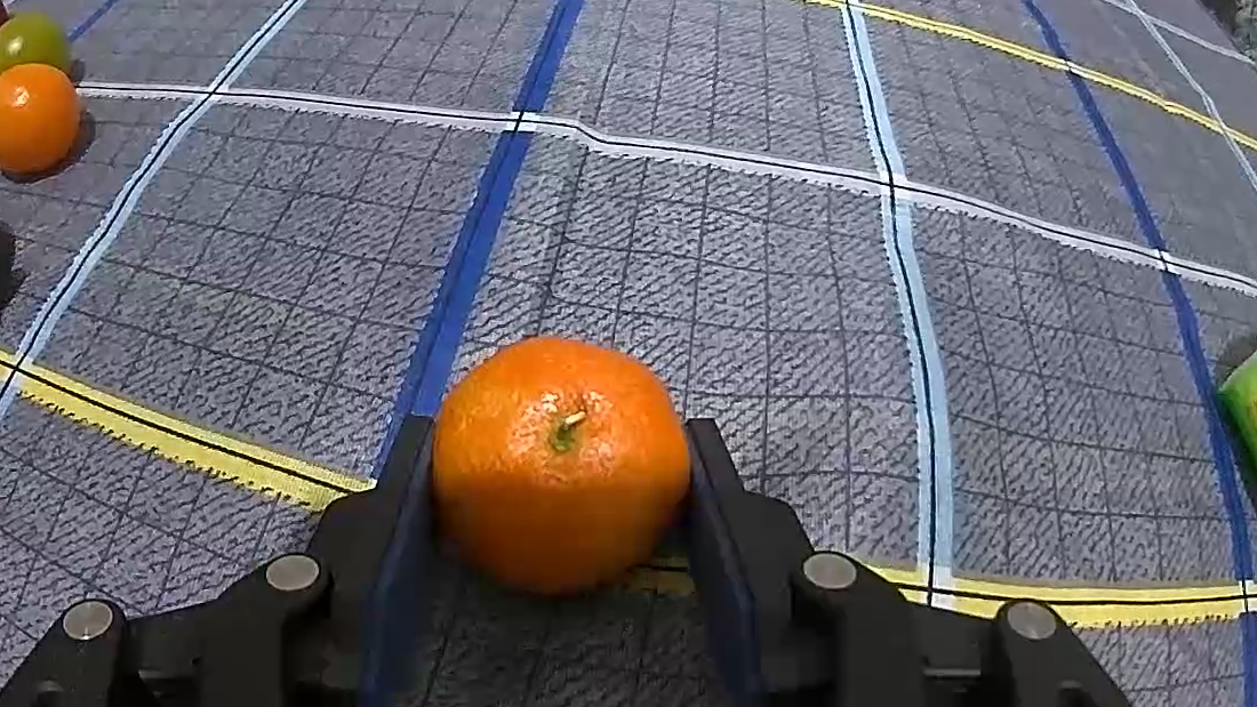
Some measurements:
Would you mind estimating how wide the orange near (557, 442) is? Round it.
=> Best guess: 4 centimetres.
